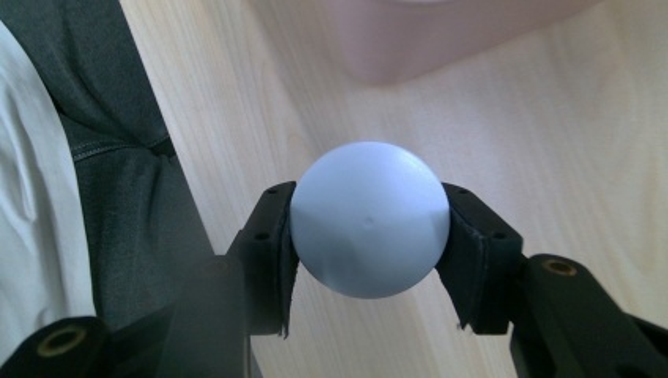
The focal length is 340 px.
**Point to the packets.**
I can't see the packets here.

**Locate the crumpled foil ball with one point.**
There isn't a crumpled foil ball in this view.

